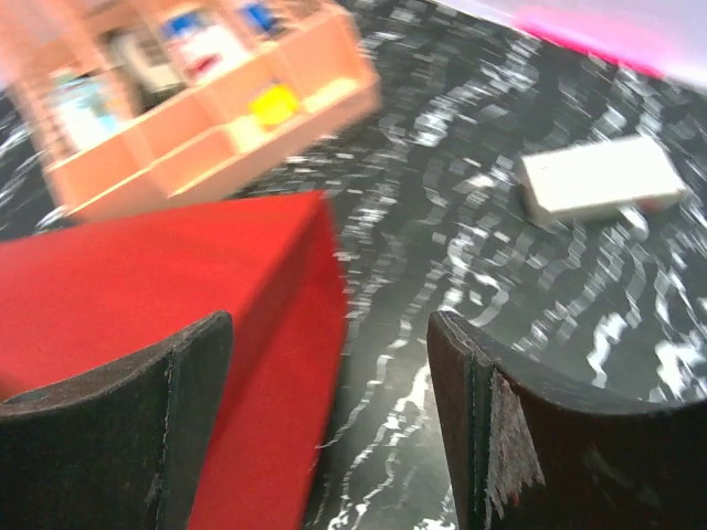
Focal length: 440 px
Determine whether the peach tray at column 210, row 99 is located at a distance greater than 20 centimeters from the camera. Yes.
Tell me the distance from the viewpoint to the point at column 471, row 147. The distance from the camera to the point at column 471, row 147 comes out to 45.7 centimeters.
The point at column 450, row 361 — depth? The camera is separated from the point at column 450, row 361 by 12.4 centimeters.
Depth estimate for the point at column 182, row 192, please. Looking through the camera, the point at column 182, row 192 is about 44.1 centimeters away.
